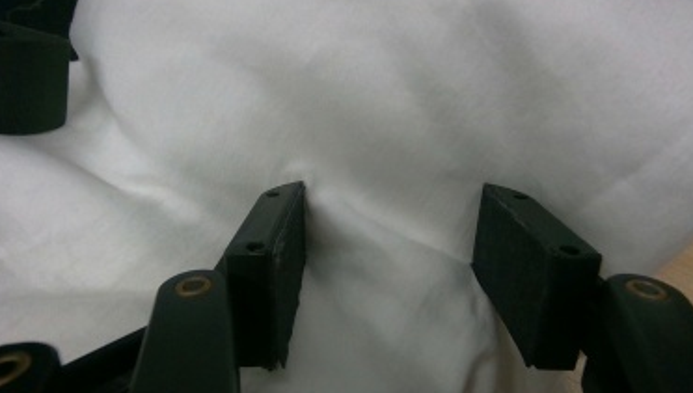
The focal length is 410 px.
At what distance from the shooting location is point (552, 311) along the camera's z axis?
0.233 feet

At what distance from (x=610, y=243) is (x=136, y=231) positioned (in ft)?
0.414

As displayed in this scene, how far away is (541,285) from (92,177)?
0.451 feet

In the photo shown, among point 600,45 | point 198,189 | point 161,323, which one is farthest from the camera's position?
point 198,189

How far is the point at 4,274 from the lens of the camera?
112 millimetres

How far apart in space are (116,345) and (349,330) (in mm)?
49

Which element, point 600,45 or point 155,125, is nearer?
point 600,45

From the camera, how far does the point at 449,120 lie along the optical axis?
0.104 m

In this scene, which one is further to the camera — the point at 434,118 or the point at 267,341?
the point at 434,118

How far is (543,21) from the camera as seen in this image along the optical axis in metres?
0.111

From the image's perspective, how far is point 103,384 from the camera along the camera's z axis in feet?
0.208

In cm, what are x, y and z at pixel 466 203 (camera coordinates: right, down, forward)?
(3.1, 0.2, 10.5)

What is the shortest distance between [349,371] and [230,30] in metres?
0.103

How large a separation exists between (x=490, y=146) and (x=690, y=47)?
0.154 ft

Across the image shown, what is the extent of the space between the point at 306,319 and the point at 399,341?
0.075ft

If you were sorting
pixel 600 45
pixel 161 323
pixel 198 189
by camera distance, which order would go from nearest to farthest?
1. pixel 161 323
2. pixel 600 45
3. pixel 198 189

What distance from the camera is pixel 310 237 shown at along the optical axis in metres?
0.112

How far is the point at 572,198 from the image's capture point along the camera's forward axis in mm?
95

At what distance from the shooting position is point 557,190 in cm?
9.6

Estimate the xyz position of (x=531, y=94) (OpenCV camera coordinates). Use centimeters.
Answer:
(5.3, -2.9, 11.5)

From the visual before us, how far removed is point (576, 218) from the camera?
3.76 inches

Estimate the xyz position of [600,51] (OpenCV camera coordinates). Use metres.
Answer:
(0.057, -0.033, 0.090)

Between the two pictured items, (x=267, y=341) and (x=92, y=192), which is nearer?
(x=267, y=341)
